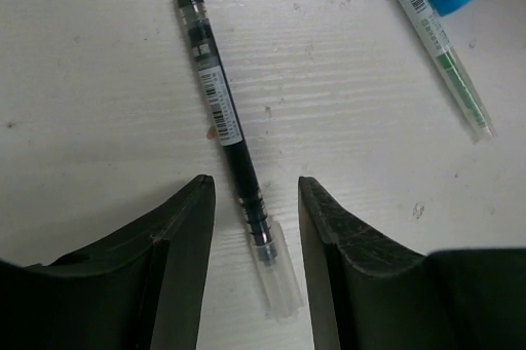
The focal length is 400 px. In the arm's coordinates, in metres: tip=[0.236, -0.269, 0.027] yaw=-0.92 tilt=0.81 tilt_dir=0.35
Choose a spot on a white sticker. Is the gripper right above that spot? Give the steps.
White sticker: pixel (228, 128)
Going straight down, the gripper lands at: (247, 177)
Error right in the picture: about -0.008 m
Error up in the picture: about 0.020 m
Picture right, in the arm's axes = (cos(yaw), sin(yaw)) = (cos(-0.92), sin(-0.92)) = (0.606, -0.796)
Picture up, in the arm's axes = (-sin(yaw), cos(yaw)) = (0.796, 0.606)
Move = error right * picture right + error up * picture up = -0.008 * (0.606, -0.796) + 0.020 * (0.796, 0.606) = (0.011, 0.018) m
Goal = tip + move = (0.236, -0.269) + (0.011, 0.018) = (0.247, -0.251) m
Length of the move = sqrt(0.011^2 + 0.018^2) = 0.021 m
Lined up (within 0.02 m)? 0.021 >= 0.02, so no
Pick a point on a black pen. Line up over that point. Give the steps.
Black pen: pixel (271, 258)
Going straight down, the gripper lands at: (247, 177)
Error right in the picture: about 0.012 m
Error up in the picture: about -0.038 m
Picture right, in the arm's axes = (cos(yaw), sin(yaw)) = (cos(-0.92), sin(-0.92)) = (0.606, -0.796)
Picture up, in the arm's axes = (-sin(yaw), cos(yaw)) = (0.796, 0.606)
Move = error right * picture right + error up * picture up = 0.012 * (0.606, -0.796) + (-0.038) * (0.796, 0.606) = (-0.023, -0.033) m
Goal = tip + move = (0.236, -0.269) + (-0.023, -0.033) = (0.213, -0.302) m
Length of the move = sqrt((-0.023)^2 + (-0.033)^2) = 0.040 m
Lined up already (within 0.02 m)? 0.040 >= 0.02, so no
